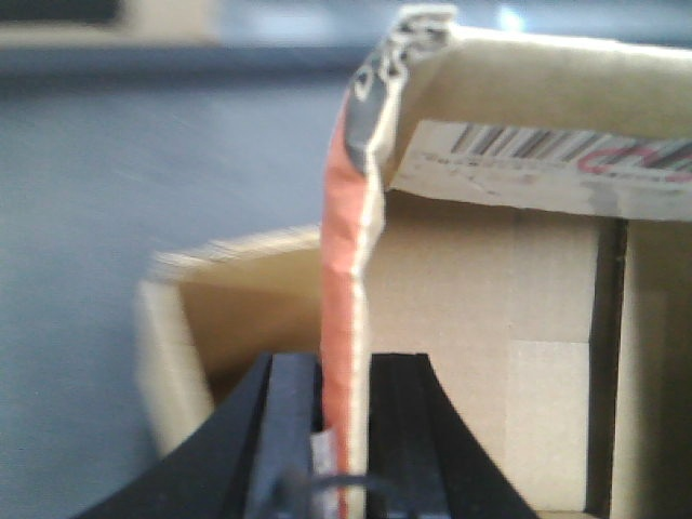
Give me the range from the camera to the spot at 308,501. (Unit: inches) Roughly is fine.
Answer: approximately 3 in
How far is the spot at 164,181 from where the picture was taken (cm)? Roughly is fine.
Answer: approximately 68 cm
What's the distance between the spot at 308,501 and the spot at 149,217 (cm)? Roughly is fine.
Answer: approximately 61 cm
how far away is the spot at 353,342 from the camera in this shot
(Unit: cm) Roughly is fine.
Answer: approximately 9 cm
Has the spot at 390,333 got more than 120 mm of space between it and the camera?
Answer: yes
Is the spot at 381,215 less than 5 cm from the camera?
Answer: no
